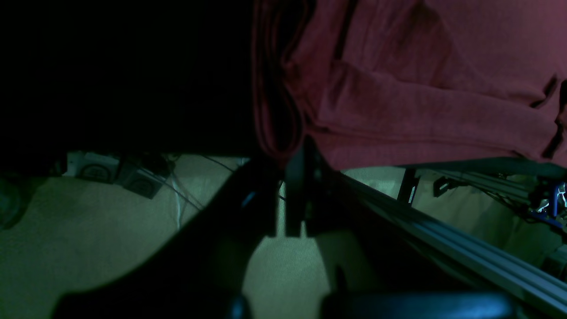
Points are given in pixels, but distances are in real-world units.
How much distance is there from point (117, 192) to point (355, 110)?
0.864 m

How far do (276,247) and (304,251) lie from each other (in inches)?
6.34

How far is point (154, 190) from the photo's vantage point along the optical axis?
79.2 centimetres

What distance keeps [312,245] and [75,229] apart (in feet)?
3.028

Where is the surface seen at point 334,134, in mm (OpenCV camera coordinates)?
(28, -16, 146)

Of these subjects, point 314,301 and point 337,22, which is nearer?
point 337,22

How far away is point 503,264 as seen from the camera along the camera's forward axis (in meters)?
0.227

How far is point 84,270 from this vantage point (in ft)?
2.592

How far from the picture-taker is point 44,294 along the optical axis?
29.86 inches

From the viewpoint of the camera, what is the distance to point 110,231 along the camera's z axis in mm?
791

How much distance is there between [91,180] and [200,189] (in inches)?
12.69

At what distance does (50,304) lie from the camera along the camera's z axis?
77.2 centimetres

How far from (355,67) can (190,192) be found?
2.753 ft

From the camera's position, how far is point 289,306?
1224mm

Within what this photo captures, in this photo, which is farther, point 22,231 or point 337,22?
point 22,231

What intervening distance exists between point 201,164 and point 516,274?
82.6cm

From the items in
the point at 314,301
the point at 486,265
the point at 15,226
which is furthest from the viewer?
the point at 314,301

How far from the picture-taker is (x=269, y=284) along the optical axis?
3.730ft

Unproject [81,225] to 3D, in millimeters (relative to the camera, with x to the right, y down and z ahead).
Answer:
(-649, 202, 751)

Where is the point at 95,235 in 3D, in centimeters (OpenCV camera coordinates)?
(-62.4, 24.1, 77.6)

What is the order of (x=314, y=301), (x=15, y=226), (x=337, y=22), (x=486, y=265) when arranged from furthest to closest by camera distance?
(x=314, y=301)
(x=15, y=226)
(x=486, y=265)
(x=337, y=22)

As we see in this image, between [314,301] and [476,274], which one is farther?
[314,301]

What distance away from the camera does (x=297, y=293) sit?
122.3cm
